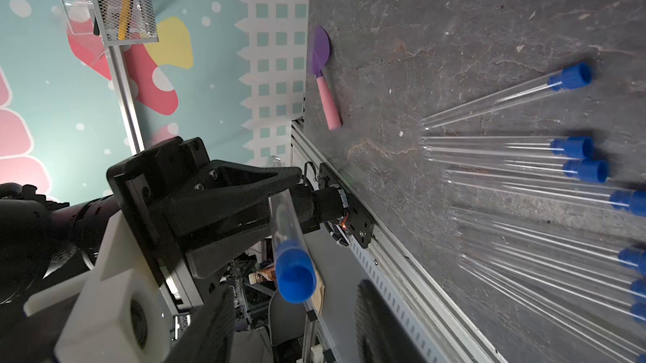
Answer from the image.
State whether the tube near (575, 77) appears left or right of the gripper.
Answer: Looks like right.
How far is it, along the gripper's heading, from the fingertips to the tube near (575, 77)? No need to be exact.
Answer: About 13 cm, forward only.
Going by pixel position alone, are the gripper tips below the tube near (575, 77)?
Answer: Yes.
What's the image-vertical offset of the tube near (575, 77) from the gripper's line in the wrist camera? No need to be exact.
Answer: Shift 5 cm up to line up.
